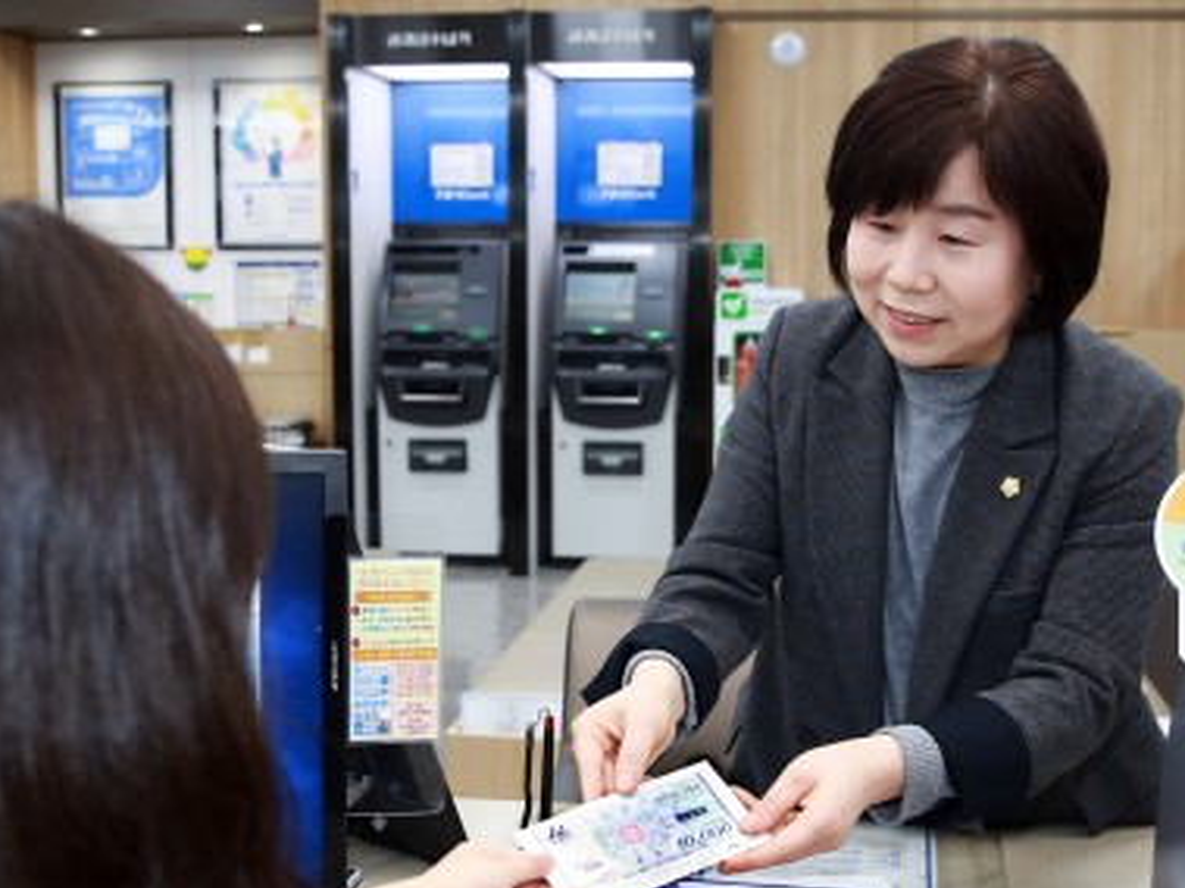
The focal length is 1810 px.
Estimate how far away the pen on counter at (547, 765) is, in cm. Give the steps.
Opposite edges: (549, 710), (546, 819)
True span ≈ 11.0 cm
Span in the image = √((549 - 546)² + (819 - 710)²) = 109 px
Distance from the camera = focal length × true span / span in the image = 1810 × 11.0 / 109 = 182.7 cm
